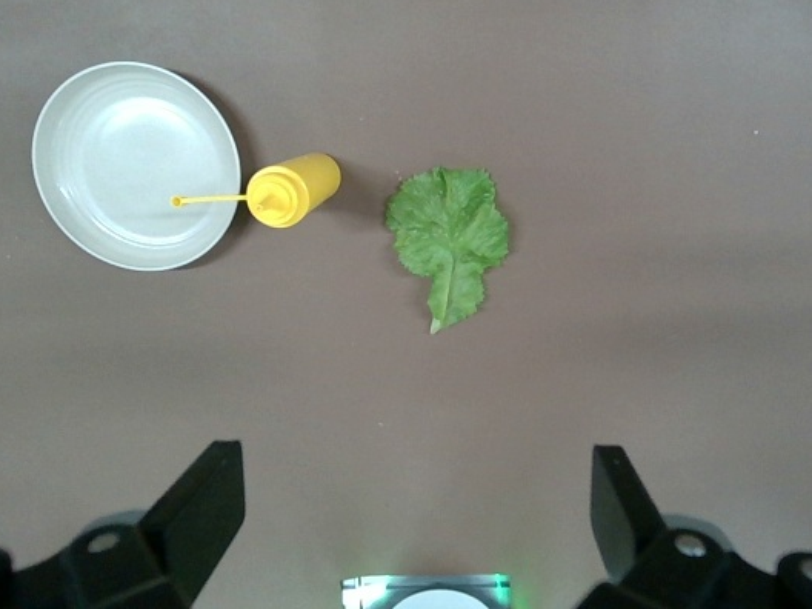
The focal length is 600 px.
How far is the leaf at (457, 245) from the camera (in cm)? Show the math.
Real size ≈ 14.0 cm
Edge pixels: (425, 172), (481, 301)
Size in pixels = √((481 - 425)² + (301 - 172)²) = 141 px
Depth = focal length × real size / size in pixels = 600 × 14.0 / 141 = 59.6 cm
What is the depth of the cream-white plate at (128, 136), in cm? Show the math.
Real size ≈ 19.8 cm
Edge pixels: (136, 63), (136, 269)
Size in pixels = 269 - 63 = 206 px
Depth = focal length × real size / size in pixels = 600 × 19.8 / 206 = 57.7 cm
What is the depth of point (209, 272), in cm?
60.9
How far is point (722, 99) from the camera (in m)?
0.570
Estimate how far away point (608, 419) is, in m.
0.645
